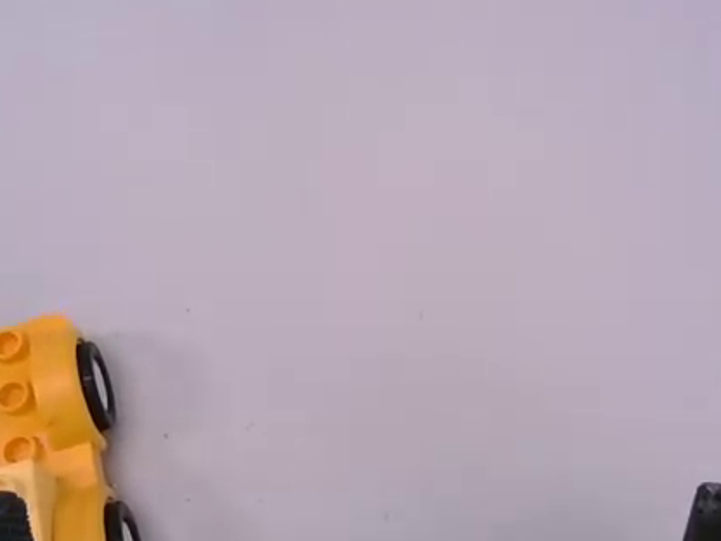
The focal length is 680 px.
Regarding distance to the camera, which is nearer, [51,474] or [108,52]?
[51,474]

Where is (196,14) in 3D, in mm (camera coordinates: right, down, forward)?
(-70, -110, 292)

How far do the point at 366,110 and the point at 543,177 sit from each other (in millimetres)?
74

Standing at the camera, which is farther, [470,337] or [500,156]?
[500,156]

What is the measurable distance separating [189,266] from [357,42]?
124mm

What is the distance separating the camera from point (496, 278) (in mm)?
240

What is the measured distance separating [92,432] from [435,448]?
0.328ft

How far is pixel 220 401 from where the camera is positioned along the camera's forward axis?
0.696ft

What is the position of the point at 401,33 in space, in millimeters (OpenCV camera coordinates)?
(18, -102, 294)

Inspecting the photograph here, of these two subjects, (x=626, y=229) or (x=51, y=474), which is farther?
(x=626, y=229)

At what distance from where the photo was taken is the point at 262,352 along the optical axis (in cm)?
22.1

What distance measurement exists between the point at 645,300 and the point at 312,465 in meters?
0.129

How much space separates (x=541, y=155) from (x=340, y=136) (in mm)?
79

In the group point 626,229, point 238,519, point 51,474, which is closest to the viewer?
point 51,474

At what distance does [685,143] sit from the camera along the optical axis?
0.275m

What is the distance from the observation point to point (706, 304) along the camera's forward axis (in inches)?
9.46

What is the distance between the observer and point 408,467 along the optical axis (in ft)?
0.677

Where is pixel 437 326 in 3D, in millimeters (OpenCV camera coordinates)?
(26, 19, 229)

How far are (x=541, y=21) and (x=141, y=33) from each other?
0.571 feet

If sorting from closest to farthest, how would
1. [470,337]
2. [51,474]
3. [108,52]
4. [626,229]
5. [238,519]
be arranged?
[51,474] → [238,519] → [470,337] → [626,229] → [108,52]

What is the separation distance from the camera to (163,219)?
242mm

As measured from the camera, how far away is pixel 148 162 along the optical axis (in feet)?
0.833

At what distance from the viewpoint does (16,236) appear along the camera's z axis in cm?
23.5
